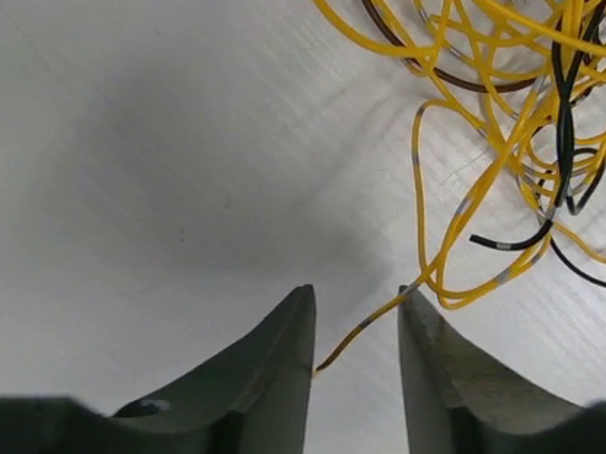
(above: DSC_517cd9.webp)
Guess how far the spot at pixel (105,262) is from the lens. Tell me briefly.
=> 0.151 meters or so.
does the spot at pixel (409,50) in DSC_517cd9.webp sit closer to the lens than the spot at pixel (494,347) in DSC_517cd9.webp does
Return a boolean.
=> True
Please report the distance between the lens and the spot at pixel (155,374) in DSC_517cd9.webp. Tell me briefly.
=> 0.165 meters or so.
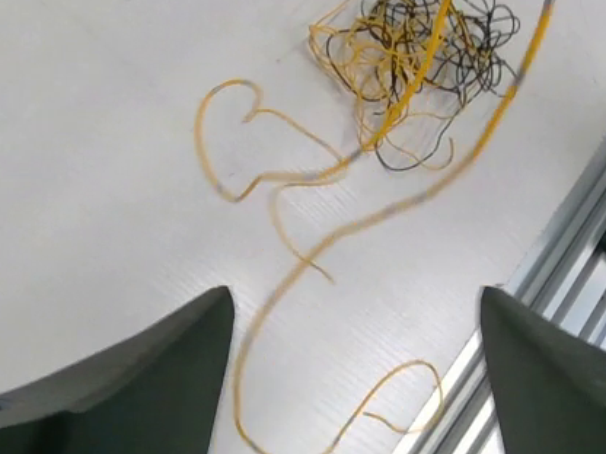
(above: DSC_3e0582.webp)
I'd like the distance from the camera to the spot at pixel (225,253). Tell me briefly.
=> The camera is 0.415 meters from the spot at pixel (225,253).
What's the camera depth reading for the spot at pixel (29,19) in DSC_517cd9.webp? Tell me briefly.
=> It's 0.129 meters away.
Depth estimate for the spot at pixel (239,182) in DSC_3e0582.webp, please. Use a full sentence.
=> The camera is 0.426 meters from the spot at pixel (239,182) in DSC_3e0582.webp.
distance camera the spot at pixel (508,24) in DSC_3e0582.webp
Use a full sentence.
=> The camera is 0.508 meters from the spot at pixel (508,24) in DSC_3e0582.webp.
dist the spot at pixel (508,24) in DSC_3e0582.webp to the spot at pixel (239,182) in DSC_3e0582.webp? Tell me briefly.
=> Estimated: 0.292 meters.
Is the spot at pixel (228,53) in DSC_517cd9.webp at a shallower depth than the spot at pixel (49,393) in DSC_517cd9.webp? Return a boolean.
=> True
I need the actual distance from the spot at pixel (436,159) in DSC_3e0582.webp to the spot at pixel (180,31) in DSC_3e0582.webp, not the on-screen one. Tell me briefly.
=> Approximately 0.222 meters.
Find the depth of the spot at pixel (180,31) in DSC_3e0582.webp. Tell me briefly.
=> About 0.433 meters.
